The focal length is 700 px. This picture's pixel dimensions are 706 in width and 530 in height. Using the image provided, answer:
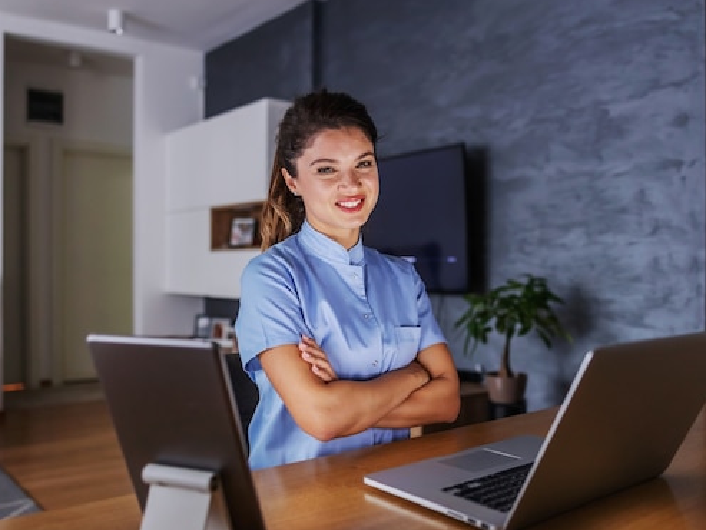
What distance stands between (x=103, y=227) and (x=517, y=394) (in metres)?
4.73

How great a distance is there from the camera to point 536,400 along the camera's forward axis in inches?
127

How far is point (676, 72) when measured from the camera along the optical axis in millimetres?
2681

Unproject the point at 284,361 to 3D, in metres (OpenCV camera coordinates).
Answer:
(-0.12, 0.17, 1.23)

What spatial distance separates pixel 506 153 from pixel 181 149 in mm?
2936

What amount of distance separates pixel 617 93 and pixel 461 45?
3.32ft

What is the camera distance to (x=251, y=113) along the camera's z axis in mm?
4622

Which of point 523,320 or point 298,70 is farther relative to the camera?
point 298,70

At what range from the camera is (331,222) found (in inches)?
54.2

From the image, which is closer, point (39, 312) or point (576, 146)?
point (576, 146)

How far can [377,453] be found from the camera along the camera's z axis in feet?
3.57

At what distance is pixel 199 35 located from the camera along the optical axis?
17.7ft

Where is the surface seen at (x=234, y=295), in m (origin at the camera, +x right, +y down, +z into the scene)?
(-0.81, 0.21, 4.86)

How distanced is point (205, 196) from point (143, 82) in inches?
45.8

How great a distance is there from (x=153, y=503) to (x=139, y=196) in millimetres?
5099

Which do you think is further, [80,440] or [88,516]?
[80,440]

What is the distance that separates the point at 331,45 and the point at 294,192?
3.36 m

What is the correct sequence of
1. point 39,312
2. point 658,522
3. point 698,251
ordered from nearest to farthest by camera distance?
point 658,522, point 698,251, point 39,312

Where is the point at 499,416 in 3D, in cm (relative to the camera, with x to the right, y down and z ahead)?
(64, 66, 306)

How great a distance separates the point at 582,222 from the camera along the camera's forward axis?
3.01 m

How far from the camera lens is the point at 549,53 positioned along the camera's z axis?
3.17 meters

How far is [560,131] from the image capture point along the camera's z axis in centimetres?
310

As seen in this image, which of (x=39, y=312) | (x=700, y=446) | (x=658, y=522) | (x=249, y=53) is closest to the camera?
(x=658, y=522)
